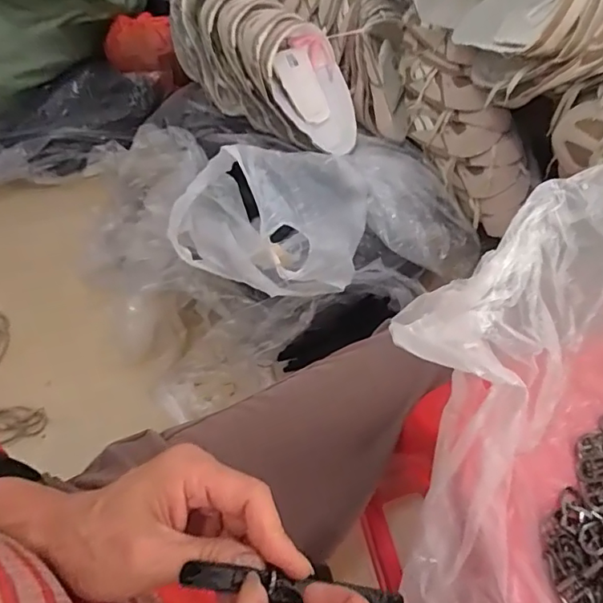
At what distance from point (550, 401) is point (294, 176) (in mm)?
485

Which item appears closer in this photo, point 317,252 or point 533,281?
point 533,281

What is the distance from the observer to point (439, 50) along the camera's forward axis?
2.609 ft

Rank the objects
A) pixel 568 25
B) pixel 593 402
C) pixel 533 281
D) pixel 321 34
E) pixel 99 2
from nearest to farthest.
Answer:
pixel 533 281
pixel 593 402
pixel 568 25
pixel 321 34
pixel 99 2

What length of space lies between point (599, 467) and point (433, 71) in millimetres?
708

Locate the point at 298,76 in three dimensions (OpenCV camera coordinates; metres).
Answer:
(-0.002, -0.390, 0.844)

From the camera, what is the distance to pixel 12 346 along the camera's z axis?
945mm

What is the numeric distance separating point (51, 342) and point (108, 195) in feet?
0.95

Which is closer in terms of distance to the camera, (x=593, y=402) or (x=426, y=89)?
(x=593, y=402)

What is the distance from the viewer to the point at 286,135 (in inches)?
33.46

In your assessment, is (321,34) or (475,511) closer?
(475,511)

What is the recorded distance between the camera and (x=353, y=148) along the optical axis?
0.86 meters

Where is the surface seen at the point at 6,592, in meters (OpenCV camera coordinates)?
(-0.107, 0.106, 0.200)

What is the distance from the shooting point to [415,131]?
0.85 metres

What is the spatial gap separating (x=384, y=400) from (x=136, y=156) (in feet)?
2.23

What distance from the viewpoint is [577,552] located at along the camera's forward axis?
0.29 meters

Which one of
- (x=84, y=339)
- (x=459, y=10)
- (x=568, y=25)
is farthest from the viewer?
(x=84, y=339)

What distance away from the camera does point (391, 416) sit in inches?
17.48

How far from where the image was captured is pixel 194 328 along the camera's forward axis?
0.87m

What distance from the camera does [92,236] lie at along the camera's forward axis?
1.02 m

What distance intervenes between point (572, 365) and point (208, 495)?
248mm

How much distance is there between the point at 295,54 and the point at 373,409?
2.153ft

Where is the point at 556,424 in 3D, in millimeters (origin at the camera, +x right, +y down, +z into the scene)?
(175, 85, 324)
